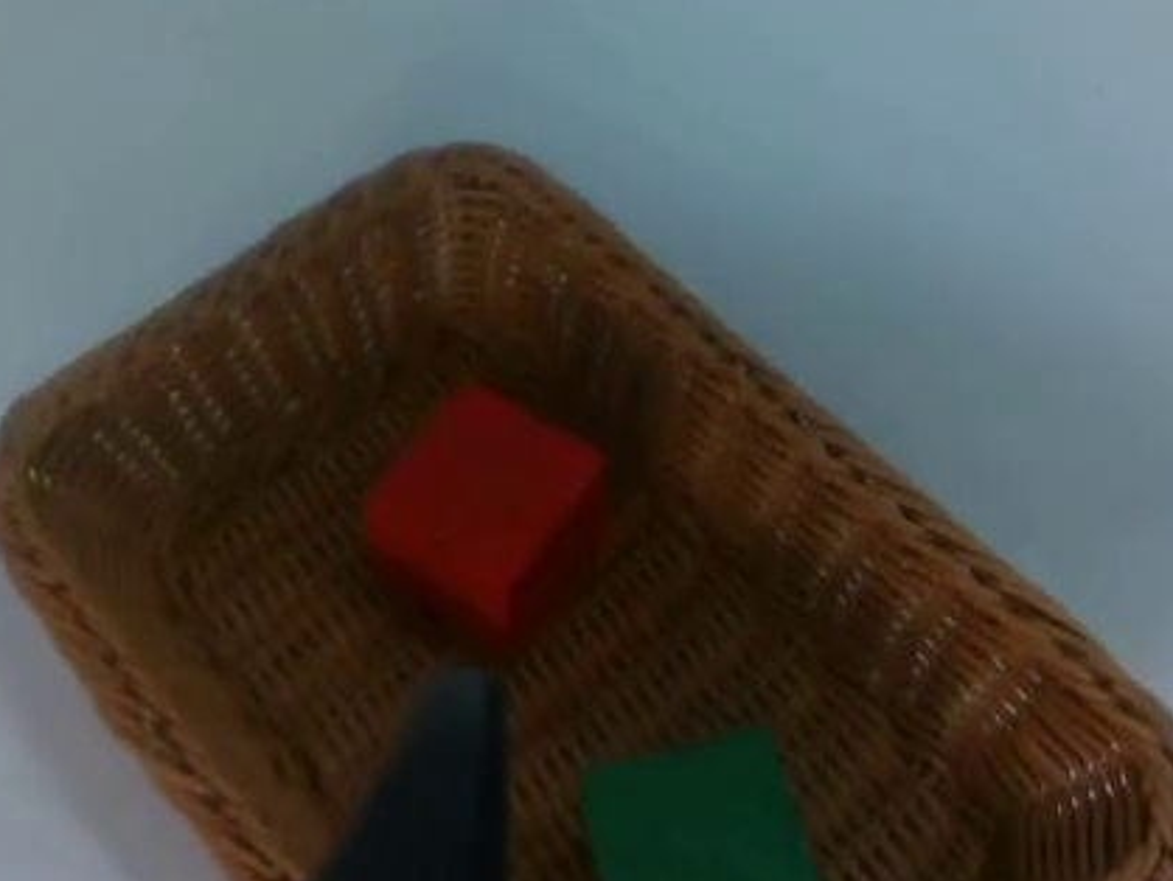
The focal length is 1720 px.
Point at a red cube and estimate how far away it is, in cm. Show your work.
Position in the image: (486, 512)
Opposite edges: (419, 604), (554, 425)
Span in the image = sqrt((554 - 419)**2 + (604 - 425)**2) = 224 px
Real span ~ 6.5 cm
Distance = focal length * real span / span in the image = 1720 * 6.5 / 224 = 49.9 cm
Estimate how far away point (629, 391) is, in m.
0.52
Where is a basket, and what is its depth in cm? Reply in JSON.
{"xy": [124, 537], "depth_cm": 50.9}
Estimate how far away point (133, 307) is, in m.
0.59
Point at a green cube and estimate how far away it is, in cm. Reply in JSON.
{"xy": [697, 843], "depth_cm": 40.6}
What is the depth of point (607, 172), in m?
0.61
